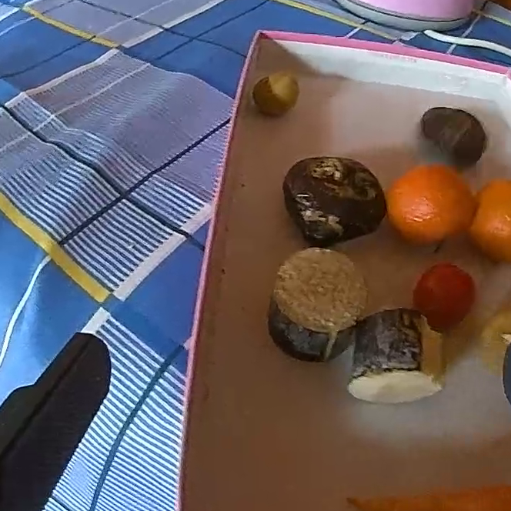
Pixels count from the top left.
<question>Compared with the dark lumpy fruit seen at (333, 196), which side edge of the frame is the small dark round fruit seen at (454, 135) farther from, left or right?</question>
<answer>Left</answer>
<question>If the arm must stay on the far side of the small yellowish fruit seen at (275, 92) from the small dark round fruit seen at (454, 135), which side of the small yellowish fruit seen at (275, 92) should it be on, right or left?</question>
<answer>Left</answer>
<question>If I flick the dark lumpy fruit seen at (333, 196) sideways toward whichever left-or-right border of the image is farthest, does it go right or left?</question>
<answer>Left</answer>
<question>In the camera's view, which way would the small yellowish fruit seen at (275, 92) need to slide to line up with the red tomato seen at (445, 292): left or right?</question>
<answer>Right</answer>
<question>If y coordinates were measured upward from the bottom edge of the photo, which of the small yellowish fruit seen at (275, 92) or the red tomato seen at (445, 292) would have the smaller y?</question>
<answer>The red tomato</answer>
